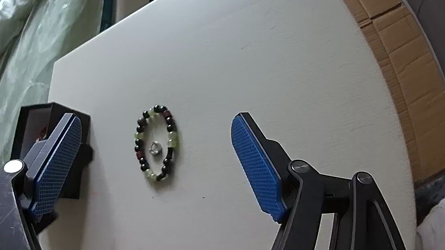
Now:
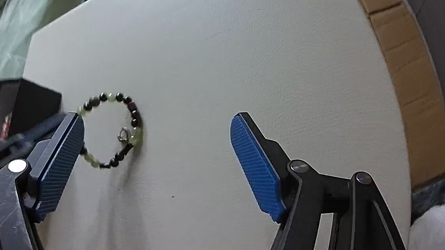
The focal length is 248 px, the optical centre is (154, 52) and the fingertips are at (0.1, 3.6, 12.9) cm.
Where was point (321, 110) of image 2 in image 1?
[328, 114]
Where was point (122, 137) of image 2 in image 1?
[153, 151]
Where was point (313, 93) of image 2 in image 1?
[320, 99]
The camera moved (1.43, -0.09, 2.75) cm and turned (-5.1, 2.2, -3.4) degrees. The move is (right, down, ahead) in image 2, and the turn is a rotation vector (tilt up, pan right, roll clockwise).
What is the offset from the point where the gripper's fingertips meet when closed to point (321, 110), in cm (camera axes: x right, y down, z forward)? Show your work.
In image 1: (328, 114)
Lens distortion: too large to triangulate
Estimated depth: about 12.1 cm
Right of the camera: about 10.0 cm
Down from the camera: about 3.5 cm
Offset = (right, down, depth) - fingertips = (10.0, 3.5, 12.1) - (0.1, 3.6, 12.9) = (9.9, -0.1, -0.8) cm
Between the fingers? no
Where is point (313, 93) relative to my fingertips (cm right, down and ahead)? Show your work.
In image 1: (320, 99)
Lens distortion: too large to triangulate
Estimated depth: about 12.7 cm
Right of the camera: about 9.7 cm
Down from the camera: about 2.5 cm
Offset = (right, down, depth) - fingertips = (9.7, 2.5, 12.7) - (0.1, 3.6, 12.9) = (9.6, -1.1, -0.2) cm
Between the fingers? no
